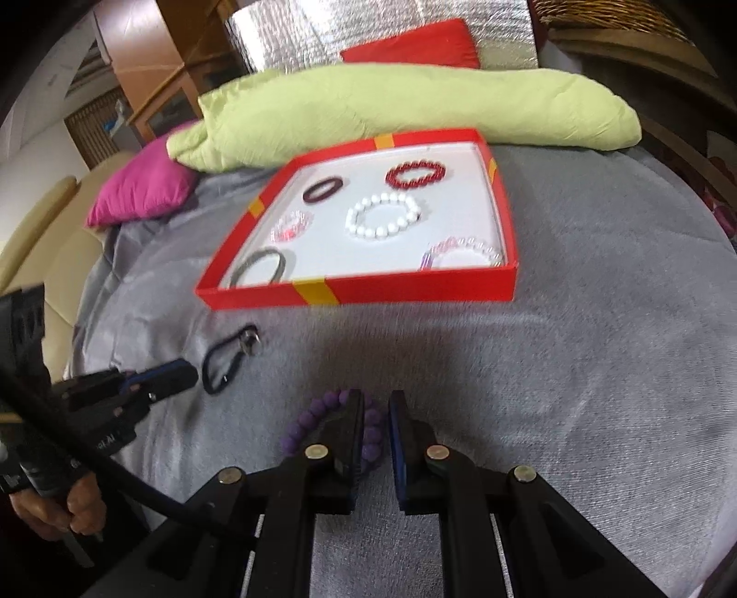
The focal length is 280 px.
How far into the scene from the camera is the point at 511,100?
0.781ft

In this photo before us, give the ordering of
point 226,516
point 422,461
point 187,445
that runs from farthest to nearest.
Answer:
1. point 187,445
2. point 422,461
3. point 226,516

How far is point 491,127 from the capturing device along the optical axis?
0.895 feet

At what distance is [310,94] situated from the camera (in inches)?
12.16

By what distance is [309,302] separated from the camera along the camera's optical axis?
20.3cm

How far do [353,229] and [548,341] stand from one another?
6.88 inches

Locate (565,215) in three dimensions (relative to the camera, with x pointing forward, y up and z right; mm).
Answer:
(199, 99, 173)

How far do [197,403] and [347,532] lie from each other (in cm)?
15.3

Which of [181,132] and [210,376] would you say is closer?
[210,376]

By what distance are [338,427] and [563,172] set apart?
345 millimetres

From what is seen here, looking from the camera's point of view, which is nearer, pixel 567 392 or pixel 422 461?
pixel 422 461

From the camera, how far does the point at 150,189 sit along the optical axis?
46.0cm

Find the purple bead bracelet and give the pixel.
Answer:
[318,416]

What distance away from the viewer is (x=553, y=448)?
0.11 metres

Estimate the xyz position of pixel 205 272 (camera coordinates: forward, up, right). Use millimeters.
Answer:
(241, 51, -167)

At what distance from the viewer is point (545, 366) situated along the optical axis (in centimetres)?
13.4

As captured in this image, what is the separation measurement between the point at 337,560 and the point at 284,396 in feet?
0.35

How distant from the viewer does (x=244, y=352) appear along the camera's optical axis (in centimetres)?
20.1
